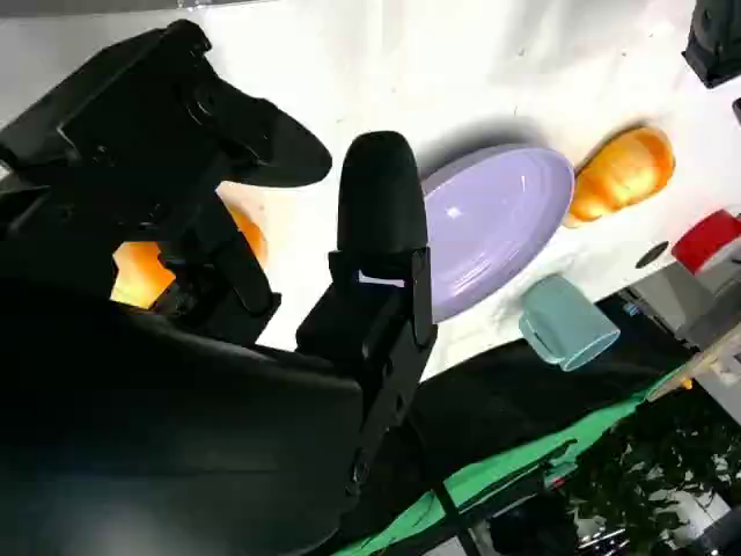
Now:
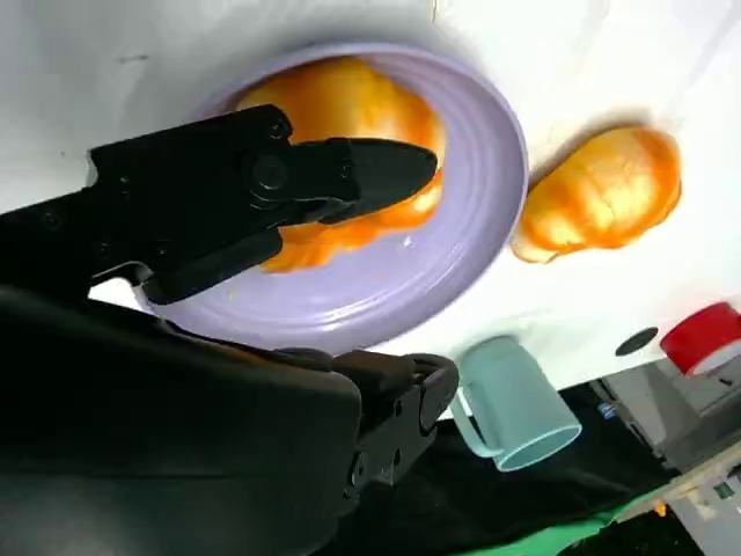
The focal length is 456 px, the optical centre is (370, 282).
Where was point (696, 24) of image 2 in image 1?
[672, 63]
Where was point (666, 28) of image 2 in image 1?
[653, 71]
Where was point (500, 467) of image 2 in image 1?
[565, 369]
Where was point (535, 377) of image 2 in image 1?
[580, 300]
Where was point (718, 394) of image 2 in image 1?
[730, 274]
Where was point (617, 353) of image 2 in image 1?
[638, 266]
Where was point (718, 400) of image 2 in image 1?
[731, 279]
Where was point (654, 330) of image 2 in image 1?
[665, 243]
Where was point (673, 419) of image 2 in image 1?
[691, 304]
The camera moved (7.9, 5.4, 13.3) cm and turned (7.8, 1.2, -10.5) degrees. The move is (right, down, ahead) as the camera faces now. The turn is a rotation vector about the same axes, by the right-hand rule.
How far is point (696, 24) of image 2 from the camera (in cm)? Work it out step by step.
Match in image 1: (672, 63)
Lens distortion: small
Without the rotation = (672, 63) rotated by (-7.8, -1.2, 10.5) degrees = (673, 190)
Shift in y = 190 − 24 = 166 px
Pixels from centre = 190 − 282 = -92 px
Depth = (focal length × move down − pixels from centre × move ahead) ÷ shift = (456 × 5.4 − (-92) × 13.3) ÷ 166 = (2462.4 − (-1223.6)) ÷ 166 = 3686 ÷ 166 = 22.2 cm
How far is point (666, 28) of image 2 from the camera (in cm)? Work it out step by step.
Match in image 1: (653, 71)
Lens distortion: small
Without the rotation = (653, 71) rotated by (-7.8, -1.2, 10.5) degrees = (654, 194)
Shift in y = 194 − 28 = 166 px
Pixels from centre = 194 − 282 = -88 px
Depth = (focal length × move down − pixels from centre × move ahead) ÷ shift = (456 × 5.4 − (-88) × 13.3) ÷ 166 = (2462.4 − (-1170.4)) ÷ 166 = 3632.8 ÷ 166 = 21.9 cm
